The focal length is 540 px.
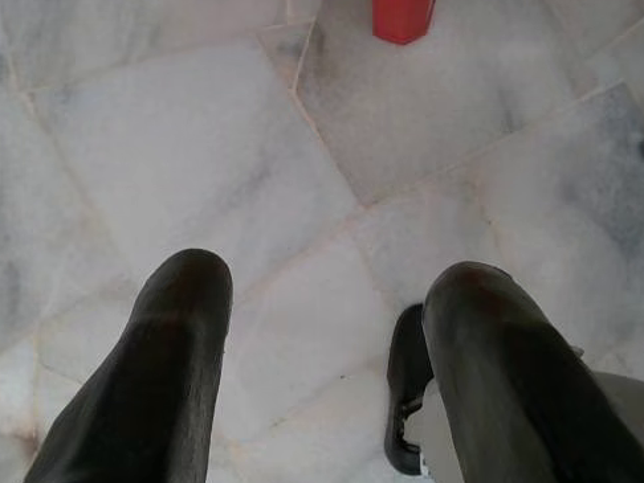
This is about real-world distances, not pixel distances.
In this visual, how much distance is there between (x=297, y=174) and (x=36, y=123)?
1.125 feet

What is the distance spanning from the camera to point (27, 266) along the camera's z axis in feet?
2.16

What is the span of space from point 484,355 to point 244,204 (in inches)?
23.20

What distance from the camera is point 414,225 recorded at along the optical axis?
2.123 feet

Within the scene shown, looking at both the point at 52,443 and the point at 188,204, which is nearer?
the point at 52,443

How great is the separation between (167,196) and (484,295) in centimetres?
61.1

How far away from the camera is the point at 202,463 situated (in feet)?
0.28

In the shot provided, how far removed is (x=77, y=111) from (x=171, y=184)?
0.513ft

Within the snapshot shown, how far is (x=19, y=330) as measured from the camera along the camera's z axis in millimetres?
654

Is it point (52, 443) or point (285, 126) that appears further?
point (285, 126)

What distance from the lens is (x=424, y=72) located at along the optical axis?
0.66m

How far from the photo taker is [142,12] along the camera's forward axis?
675 mm

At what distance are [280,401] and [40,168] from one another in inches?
16.63

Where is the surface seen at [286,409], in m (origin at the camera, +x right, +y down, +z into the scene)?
(-0.043, 0.202, 0.634)

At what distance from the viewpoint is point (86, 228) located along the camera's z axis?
65.9cm

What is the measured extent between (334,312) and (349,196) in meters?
0.14

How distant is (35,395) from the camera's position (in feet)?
2.13

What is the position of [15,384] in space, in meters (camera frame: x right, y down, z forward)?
(-0.392, 0.182, 0.650)

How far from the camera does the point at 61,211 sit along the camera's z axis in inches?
26.05

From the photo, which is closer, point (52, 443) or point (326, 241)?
point (52, 443)

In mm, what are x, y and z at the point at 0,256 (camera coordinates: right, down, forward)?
(-413, 18, 662)
